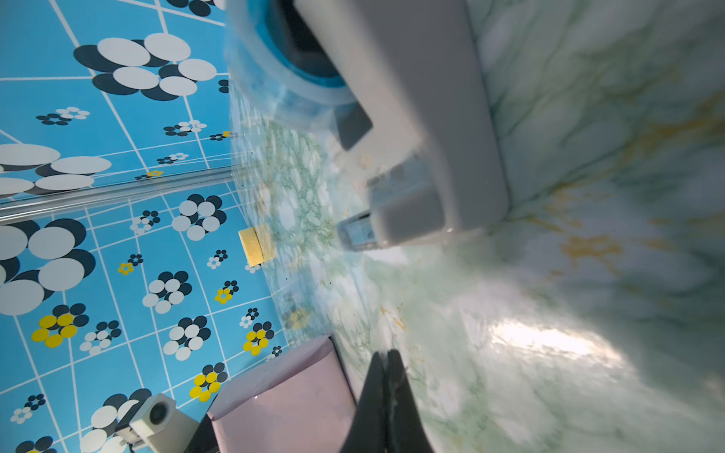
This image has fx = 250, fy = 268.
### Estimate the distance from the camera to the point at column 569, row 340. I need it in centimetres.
7.9

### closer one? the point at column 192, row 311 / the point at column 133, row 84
point at column 133, row 84

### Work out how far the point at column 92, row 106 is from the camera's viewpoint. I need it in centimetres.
44.2

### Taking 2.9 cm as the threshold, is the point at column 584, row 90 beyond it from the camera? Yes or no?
yes

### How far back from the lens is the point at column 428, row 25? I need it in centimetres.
6.9

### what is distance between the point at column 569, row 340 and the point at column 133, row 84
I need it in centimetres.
64.7

